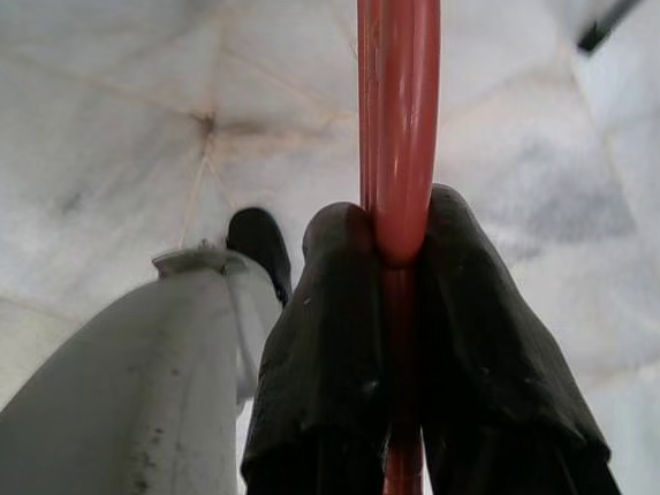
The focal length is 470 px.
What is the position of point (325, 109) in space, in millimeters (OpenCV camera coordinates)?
(-6, -182, 611)

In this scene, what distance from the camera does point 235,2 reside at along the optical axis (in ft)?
1.961

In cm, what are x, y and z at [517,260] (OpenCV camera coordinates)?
(26.0, 1.8, 64.5)

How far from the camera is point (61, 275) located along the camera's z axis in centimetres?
61.1

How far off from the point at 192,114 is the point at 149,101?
0.192 feet

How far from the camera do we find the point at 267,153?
610 millimetres

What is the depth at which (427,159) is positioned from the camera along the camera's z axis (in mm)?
69

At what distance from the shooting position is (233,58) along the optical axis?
60.2cm

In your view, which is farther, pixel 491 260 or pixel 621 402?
pixel 621 402

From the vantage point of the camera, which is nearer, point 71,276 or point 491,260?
point 491,260

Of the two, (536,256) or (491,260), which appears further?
(536,256)

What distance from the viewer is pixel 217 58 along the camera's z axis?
601 millimetres

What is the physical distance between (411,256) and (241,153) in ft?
1.854

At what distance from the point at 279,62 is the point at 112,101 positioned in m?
0.223

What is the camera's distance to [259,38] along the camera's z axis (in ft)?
1.974

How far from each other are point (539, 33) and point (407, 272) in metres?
0.685

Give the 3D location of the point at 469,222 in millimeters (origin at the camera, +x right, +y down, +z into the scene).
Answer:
(24, -4, 79)

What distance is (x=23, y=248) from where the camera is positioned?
1.994 feet

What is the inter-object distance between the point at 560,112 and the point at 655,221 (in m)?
0.207

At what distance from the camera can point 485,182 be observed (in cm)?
63.6

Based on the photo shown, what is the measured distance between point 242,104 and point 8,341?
0.437 meters
